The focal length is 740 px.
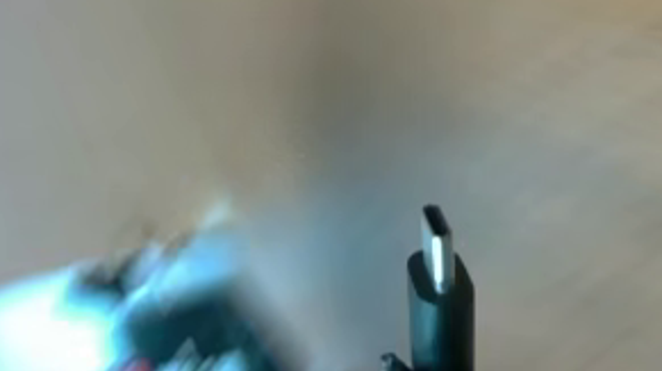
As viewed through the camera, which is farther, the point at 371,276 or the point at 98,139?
the point at 98,139

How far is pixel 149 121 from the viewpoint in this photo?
0.936 metres

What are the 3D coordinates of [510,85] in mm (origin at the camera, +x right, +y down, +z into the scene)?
(63, -35, 253)

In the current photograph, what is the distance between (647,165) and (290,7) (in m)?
0.338

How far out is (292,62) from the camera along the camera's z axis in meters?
0.528

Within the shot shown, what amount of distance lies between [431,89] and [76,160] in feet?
2.250

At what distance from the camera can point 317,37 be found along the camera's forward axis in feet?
1.482

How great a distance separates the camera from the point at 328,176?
524mm

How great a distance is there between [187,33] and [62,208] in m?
0.249

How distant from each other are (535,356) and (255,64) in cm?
40.2

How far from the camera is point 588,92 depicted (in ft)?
0.694

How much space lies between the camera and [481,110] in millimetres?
279

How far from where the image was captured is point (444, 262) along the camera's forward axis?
3.60 inches

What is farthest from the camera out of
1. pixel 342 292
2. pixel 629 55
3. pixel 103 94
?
pixel 103 94

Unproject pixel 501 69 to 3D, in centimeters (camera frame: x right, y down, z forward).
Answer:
(6.1, -4.1, 25.7)

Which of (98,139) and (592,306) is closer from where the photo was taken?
(592,306)

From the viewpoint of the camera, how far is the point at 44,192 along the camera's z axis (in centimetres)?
91.5

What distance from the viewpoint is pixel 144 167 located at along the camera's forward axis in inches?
37.22

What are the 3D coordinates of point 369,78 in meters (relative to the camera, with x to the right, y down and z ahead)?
(0.021, -0.056, 0.386)

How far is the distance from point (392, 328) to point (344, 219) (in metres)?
0.083

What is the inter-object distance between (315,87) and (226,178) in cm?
48.5

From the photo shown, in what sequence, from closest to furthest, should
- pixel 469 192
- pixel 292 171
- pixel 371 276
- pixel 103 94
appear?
pixel 469 192 → pixel 371 276 → pixel 292 171 → pixel 103 94

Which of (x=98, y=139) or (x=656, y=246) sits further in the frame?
(x=98, y=139)
